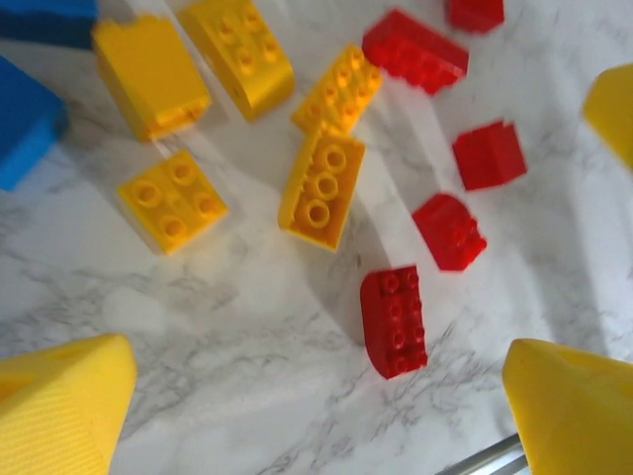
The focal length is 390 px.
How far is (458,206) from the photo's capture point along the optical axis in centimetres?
26.0

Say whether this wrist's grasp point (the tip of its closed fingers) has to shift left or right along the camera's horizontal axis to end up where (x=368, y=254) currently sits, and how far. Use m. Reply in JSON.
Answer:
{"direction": "right", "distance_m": 0.032}

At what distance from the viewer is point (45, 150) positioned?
0.531 feet

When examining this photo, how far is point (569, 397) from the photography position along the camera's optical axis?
0.236 ft

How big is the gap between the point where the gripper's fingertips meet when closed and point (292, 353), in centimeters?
12.6

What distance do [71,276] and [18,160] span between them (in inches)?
2.10

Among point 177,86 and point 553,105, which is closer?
point 177,86

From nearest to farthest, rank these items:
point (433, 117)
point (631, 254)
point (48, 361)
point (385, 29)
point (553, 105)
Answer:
point (48, 361) → point (385, 29) → point (433, 117) → point (553, 105) → point (631, 254)

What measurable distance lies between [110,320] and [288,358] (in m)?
0.09

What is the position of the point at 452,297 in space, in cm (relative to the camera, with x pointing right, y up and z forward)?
(9.8, -4.4, 27.6)

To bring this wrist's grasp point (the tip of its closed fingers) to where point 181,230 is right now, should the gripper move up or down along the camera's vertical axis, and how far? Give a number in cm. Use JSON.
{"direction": "up", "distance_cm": 3.2}

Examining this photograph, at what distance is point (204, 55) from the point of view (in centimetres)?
19.9

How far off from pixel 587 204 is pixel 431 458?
0.910 ft

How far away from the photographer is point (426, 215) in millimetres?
256

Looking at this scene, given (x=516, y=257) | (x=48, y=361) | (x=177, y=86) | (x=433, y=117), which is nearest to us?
(x=48, y=361)

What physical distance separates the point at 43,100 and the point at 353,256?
0.17 meters

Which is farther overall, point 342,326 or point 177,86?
point 342,326

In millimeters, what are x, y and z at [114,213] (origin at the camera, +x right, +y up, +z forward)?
(-93, 10, 178)

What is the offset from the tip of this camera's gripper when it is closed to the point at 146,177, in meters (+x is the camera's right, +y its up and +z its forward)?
(-0.066, 0.052, 0.054)

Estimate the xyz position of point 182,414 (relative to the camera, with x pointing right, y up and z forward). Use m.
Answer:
(-0.064, -0.087, 0.187)

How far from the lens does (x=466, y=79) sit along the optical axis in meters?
0.29

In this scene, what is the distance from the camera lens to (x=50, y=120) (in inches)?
5.62

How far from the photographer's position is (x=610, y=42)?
15.88 inches

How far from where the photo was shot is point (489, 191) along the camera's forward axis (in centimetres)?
30.1

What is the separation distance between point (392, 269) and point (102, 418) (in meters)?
0.17

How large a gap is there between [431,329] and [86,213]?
21.7 cm

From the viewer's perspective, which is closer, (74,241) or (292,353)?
(74,241)
